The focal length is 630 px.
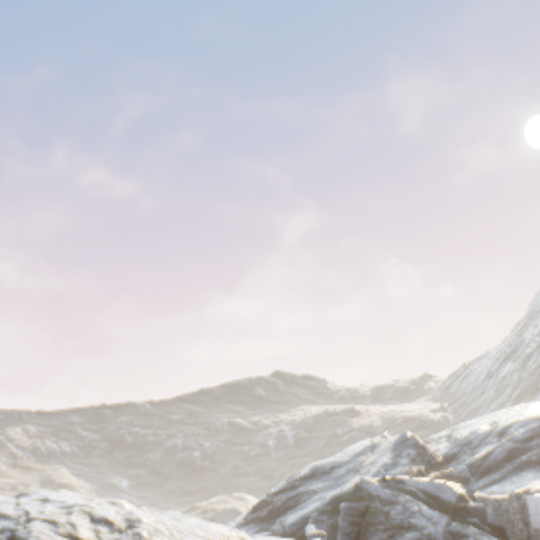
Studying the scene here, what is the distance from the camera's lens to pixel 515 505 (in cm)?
2530

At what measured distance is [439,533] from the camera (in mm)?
25632

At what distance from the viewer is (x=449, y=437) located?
137 feet

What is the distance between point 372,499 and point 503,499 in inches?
231

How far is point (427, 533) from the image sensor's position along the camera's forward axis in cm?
2577

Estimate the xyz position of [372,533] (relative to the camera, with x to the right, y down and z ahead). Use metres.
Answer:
(4.77, 11.87, 27.49)

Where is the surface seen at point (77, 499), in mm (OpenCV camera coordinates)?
(-8473, 10625, 29762)

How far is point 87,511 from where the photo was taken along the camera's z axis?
85.8 feet

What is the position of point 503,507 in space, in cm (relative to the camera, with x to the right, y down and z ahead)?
(1056, 1073, 2675)

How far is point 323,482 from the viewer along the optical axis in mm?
35986

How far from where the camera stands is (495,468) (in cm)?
3431

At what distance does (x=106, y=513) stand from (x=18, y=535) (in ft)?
13.3

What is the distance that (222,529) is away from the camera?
32.5 m

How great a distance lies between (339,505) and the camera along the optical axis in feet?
97.6
